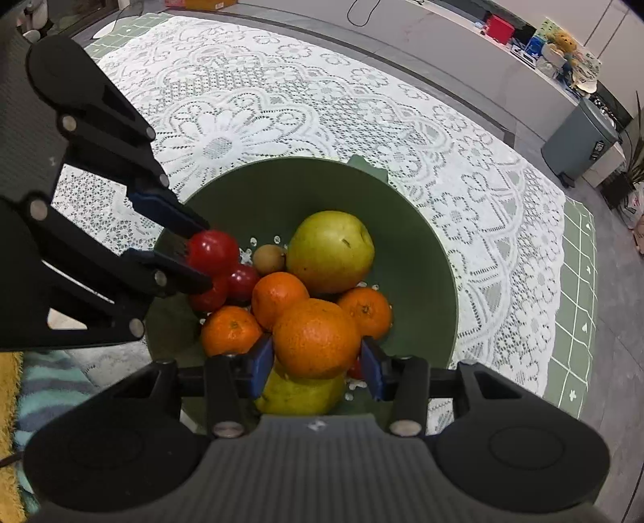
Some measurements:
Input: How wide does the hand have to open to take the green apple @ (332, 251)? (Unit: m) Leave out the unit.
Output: 0.060
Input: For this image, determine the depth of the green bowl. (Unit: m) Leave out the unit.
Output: 0.229
